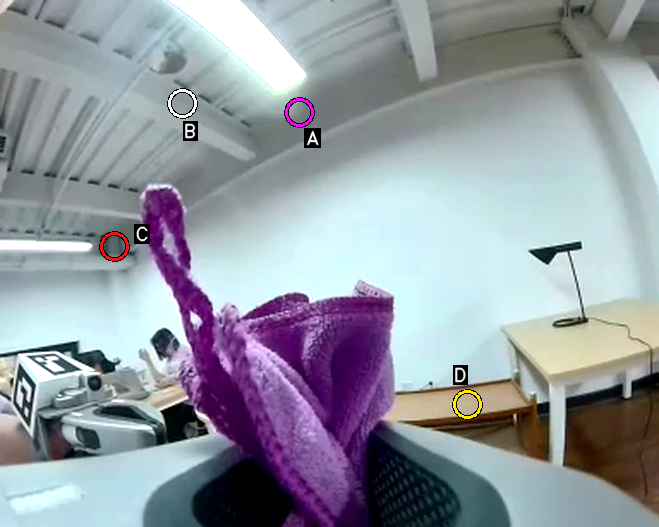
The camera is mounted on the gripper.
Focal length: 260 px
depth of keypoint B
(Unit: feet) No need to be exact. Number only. 5
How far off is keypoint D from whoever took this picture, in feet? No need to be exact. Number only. 3
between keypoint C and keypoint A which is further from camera keypoint C
